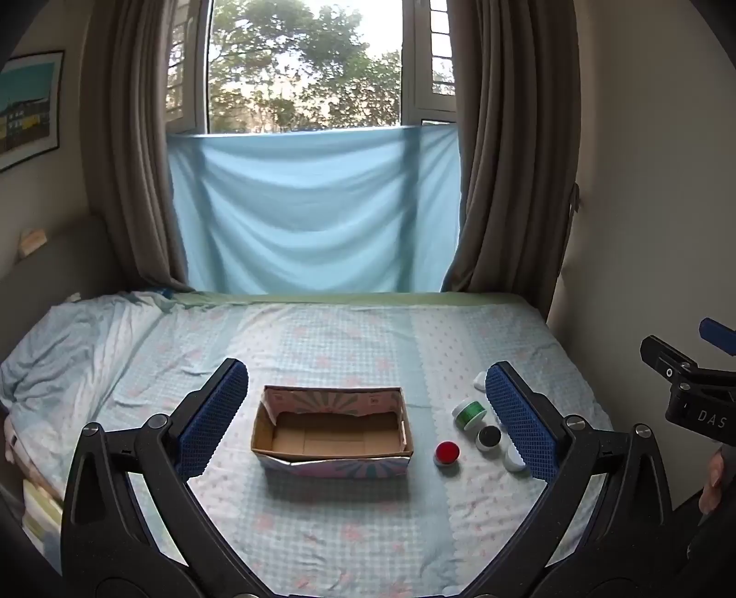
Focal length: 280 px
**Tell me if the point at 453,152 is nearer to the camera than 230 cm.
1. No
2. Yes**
2. Yes

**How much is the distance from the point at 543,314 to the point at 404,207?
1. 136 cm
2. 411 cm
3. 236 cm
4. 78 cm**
4. 78 cm

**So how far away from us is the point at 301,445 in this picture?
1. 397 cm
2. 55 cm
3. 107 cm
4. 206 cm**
2. 55 cm

